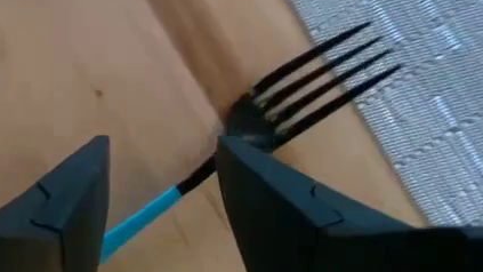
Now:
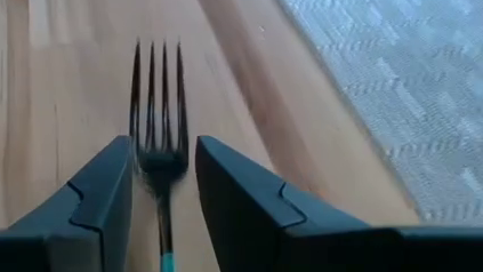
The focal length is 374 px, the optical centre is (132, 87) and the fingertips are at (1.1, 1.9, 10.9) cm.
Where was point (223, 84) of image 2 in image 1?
[170, 68]
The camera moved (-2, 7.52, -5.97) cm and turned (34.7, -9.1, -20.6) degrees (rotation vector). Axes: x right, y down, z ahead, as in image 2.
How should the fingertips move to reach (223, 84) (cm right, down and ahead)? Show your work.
Match in image 1: (170, 68)
Lens distortion: small
Corrected for the turn = (170, 68) rotated by (-34.7, 9.1, 20.6) degrees = (203, 350)
Disparity in y = 350 - 84 = 266 px
Pixels from centre = 350 - 87 = 263 px
Depth = (focal length × move down - pixels from centre × move ahead) / disparity = (374 × 7.52 - 263 × (-5.97)) / 266 = (2812.48 - (-1570.11)) / 266 = 4382.59 / 266 = 16.5 cm
Right of the camera = (x - centre x) × depth / focal length = (223 - 132) × 16.5 / 374 = 4.0 cm
Down from the camera = (y - centre y) × depth / focal length = (84 - 87) × 16.5 / 374 = -0.1 cm
From the fingertips = (right, down, depth) - fingertips = (4.0, -0.1, 16.5) - (1.1, 1.9, 10.9) = (2.9, -2.0, 5.6) cm
Between the fingers? no
